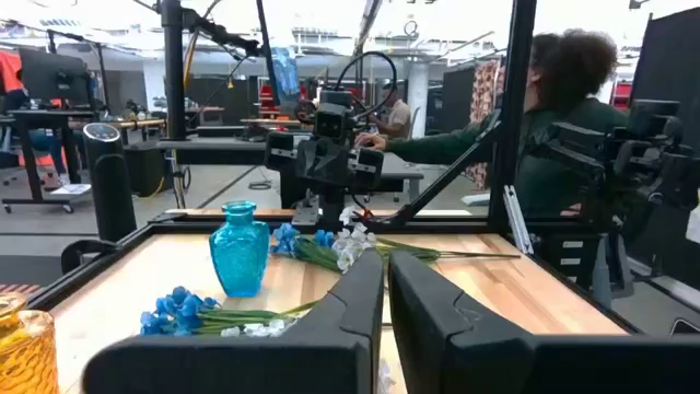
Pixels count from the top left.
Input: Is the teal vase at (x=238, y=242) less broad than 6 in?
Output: Yes.
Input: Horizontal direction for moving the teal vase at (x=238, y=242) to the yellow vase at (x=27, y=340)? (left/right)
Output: Left.
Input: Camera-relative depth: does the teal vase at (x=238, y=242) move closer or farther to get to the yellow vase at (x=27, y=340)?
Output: Closer.
